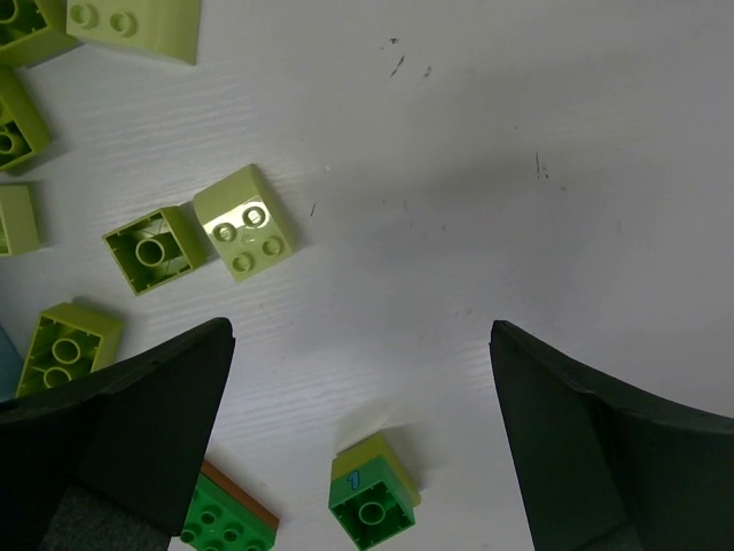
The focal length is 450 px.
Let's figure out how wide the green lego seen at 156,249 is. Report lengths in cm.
4 centimetres

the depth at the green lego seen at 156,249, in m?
0.21 metres

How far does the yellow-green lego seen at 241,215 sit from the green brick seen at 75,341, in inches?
4 inches

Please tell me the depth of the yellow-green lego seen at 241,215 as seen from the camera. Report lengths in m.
0.21 metres

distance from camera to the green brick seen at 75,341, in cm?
21 centimetres

